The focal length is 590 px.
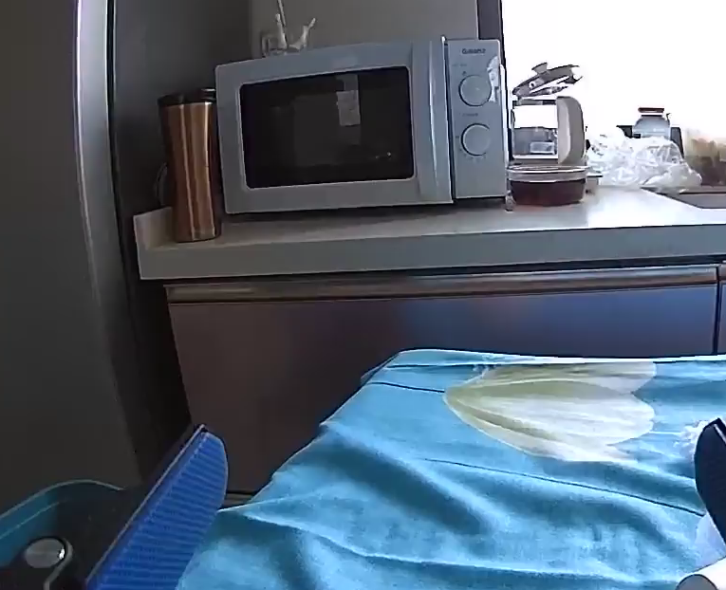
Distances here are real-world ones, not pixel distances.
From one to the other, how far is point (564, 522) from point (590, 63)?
1188mm

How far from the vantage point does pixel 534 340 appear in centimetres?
67.9

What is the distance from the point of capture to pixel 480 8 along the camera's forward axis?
1.12 m

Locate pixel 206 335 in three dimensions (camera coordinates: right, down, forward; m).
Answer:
(-0.208, 0.054, 0.756)

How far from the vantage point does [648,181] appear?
99.5 centimetres

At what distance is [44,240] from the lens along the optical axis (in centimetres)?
66.4

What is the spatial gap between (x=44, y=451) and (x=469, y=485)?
70.6cm

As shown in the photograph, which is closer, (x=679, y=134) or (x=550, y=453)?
(x=550, y=453)

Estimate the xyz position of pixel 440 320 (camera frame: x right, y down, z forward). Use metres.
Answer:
(0.092, 0.030, 0.693)

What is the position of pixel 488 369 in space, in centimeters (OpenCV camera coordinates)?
(10.0, 6.1, 46.4)

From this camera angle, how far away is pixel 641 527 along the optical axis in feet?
0.84

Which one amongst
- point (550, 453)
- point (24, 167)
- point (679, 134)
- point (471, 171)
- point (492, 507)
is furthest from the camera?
point (679, 134)

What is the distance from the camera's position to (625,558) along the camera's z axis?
0.785 feet

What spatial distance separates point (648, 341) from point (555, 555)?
0.48 metres

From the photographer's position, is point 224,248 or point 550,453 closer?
point 550,453

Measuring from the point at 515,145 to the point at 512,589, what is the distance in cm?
100.5

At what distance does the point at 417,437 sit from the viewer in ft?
1.25

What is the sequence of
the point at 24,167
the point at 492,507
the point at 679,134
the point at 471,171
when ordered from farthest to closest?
the point at 679,134
the point at 471,171
the point at 24,167
the point at 492,507

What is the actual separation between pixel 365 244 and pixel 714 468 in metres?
0.61

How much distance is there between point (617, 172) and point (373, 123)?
1.723ft

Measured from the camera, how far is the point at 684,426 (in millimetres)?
342

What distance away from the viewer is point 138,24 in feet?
2.38

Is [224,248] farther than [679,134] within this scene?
No
